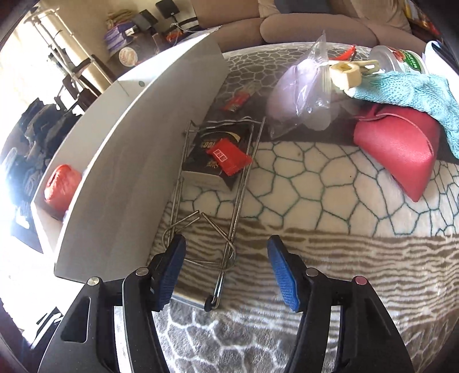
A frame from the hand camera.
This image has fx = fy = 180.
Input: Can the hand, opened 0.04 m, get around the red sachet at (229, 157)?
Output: yes
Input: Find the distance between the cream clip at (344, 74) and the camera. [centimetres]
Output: 8 cm
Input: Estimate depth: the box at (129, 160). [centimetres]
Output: 14 cm
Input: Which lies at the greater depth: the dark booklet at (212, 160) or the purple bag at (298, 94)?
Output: the dark booklet
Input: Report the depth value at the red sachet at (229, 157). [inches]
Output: 6 in
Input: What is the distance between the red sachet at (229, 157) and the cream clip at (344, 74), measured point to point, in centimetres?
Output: 11 cm
